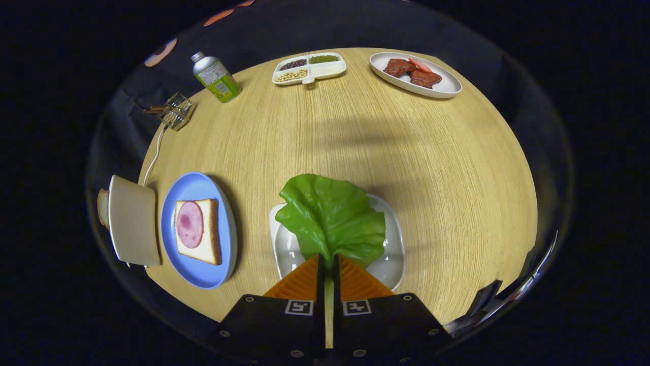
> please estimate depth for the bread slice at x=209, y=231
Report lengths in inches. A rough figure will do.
about 7 in
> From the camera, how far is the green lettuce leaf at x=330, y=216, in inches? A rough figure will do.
about 6 in
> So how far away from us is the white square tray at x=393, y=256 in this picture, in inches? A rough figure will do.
about 6 in
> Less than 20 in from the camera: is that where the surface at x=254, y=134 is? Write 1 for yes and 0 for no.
1
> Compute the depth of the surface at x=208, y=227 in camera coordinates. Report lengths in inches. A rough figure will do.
about 7 in
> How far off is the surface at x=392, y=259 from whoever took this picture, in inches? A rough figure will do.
about 6 in
